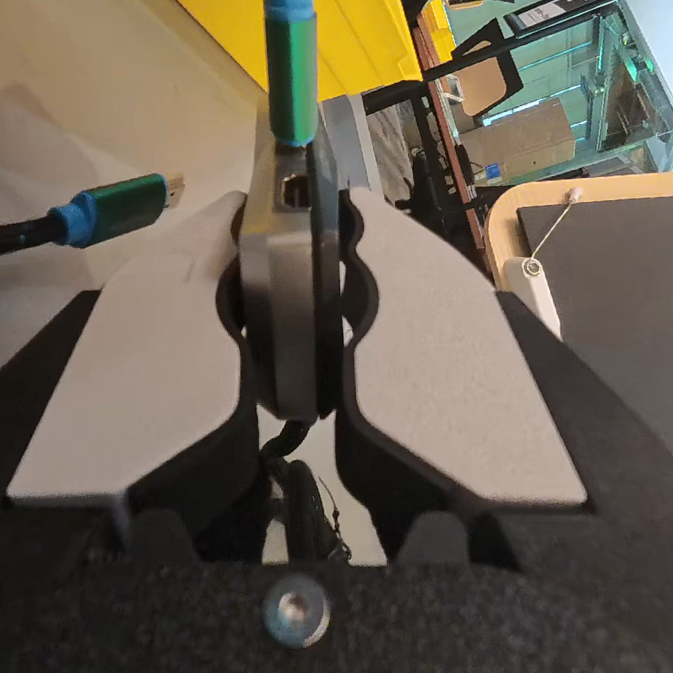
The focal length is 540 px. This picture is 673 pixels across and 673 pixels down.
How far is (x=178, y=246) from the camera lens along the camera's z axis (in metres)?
0.10

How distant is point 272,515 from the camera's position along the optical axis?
245 mm

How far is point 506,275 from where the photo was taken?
1.281 ft

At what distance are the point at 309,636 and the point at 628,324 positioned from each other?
0.39 meters

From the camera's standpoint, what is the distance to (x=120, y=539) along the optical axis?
6.7 centimetres

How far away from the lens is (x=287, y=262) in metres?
0.09

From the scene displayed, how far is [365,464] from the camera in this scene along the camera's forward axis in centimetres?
7.6

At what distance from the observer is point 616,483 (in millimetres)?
71

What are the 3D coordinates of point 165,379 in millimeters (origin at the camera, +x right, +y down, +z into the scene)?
(-25, 5, 78)

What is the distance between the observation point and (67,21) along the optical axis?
18.0 cm

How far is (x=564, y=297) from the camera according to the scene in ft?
1.26

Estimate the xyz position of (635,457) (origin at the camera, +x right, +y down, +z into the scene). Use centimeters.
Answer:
(3.7, 1.4, 7.4)

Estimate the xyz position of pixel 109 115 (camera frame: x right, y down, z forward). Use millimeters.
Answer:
(-90, -87, 194)
